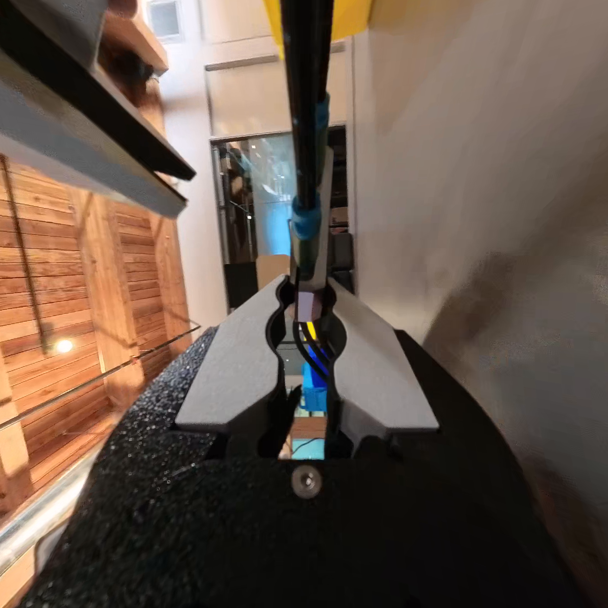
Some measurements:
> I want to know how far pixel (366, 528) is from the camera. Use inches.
Roughly 1.7 inches
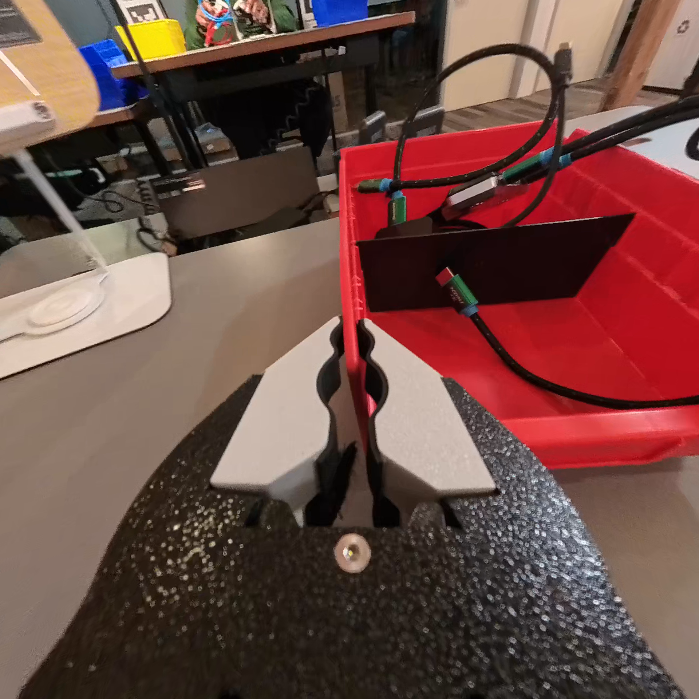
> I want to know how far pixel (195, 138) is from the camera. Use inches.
Roughly 81.9 inches
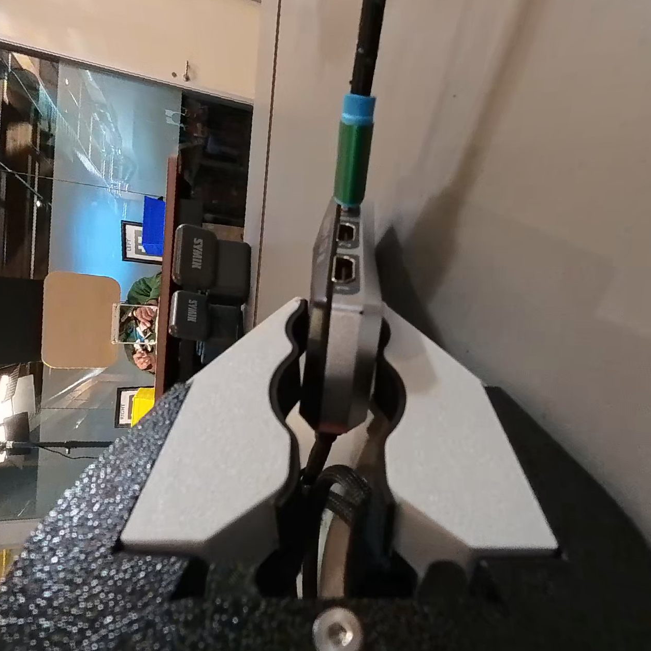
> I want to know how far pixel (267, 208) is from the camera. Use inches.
Roughly 17.4 inches
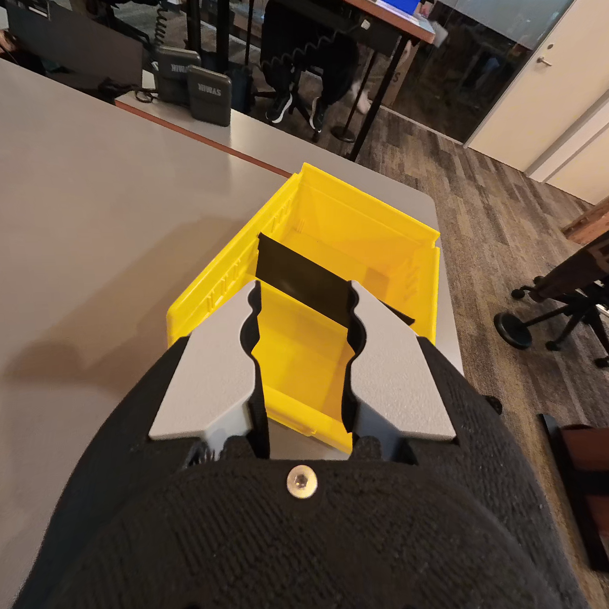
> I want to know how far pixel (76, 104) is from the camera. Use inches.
Roughly 17.1 inches
